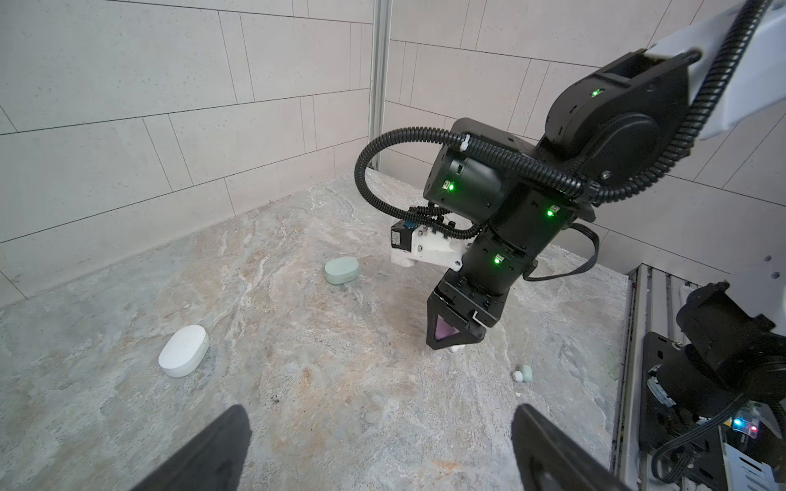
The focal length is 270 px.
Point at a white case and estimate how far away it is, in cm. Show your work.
Location: (183, 350)
Edges: (169, 340), (201, 361)
Apparent size = sqrt((201 - 169)^2 + (361 - 340)^2) = 38 px
Actual size ≈ 4.6 cm
Distance from the camera = focal length * actual size / apparent size = 270 * 4.6 / 38 = 32.7 cm
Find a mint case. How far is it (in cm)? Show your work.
Location: (342, 271)
Edges: (325, 274), (359, 266)
Apparent size = sqrt((359 - 325)^2 + (274 - 266)^2) = 35 px
Actual size ≈ 5.8 cm
Distance from the camera = focal length * actual size / apparent size = 270 * 5.8 / 35 = 44.7 cm
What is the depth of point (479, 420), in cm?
30.9
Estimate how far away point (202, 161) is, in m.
0.53
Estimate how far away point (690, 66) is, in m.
0.16
